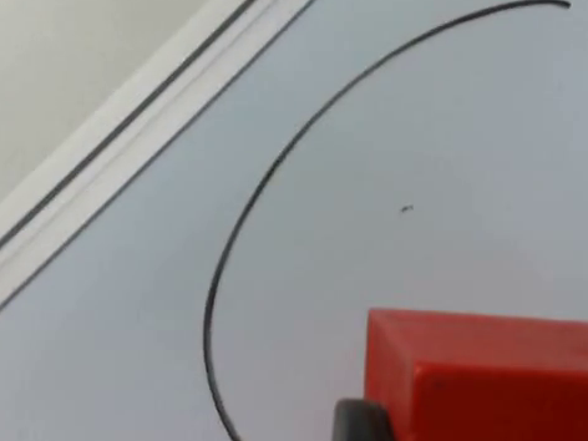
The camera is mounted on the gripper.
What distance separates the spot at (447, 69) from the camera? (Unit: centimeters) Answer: 17.6 centimeters
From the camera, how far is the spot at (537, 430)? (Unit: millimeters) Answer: 94 millimeters
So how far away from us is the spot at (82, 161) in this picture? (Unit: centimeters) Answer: 17.0 centimeters
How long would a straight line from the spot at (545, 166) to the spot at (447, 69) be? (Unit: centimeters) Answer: 3.0 centimeters
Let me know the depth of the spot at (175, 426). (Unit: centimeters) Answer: 15.9 centimeters
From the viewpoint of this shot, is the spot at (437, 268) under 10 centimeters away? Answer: no
